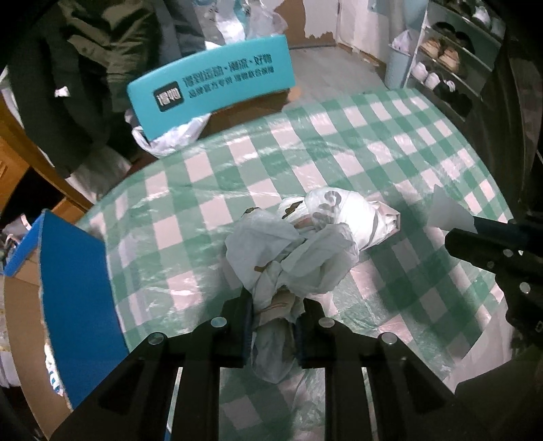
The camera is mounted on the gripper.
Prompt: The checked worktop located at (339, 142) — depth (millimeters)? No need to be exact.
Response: 256 mm

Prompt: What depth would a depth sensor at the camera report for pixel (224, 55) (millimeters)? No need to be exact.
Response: 288 mm

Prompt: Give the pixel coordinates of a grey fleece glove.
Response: not found

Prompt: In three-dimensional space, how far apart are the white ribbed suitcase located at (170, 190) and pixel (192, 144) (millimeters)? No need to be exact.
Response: white ribbed suitcase not visible

